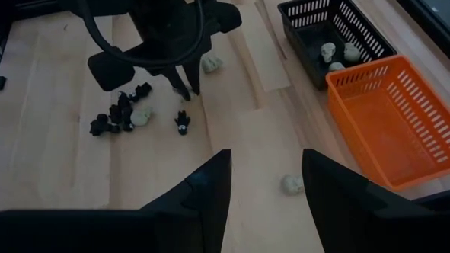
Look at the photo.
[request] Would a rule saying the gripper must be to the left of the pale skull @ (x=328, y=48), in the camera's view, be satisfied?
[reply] yes
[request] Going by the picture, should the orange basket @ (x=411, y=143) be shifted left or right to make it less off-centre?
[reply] left
